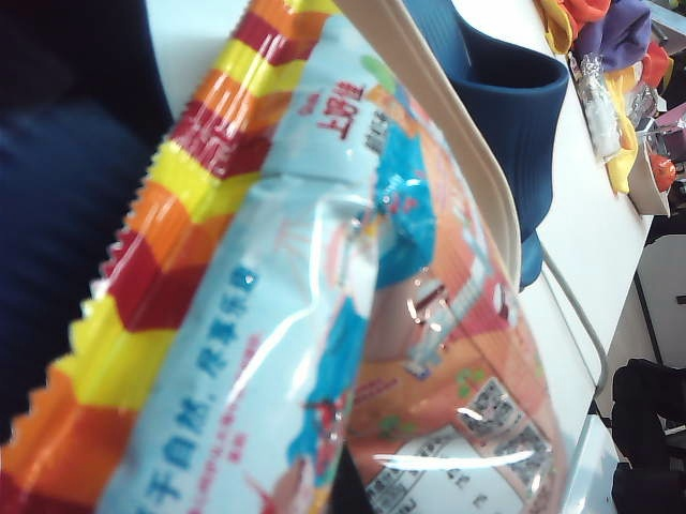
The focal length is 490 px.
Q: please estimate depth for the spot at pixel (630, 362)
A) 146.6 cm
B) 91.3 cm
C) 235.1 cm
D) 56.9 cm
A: C)
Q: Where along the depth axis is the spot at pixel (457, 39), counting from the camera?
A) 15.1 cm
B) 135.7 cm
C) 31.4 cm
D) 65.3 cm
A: C)
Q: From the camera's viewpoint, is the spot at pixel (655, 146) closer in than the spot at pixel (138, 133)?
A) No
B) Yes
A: A)
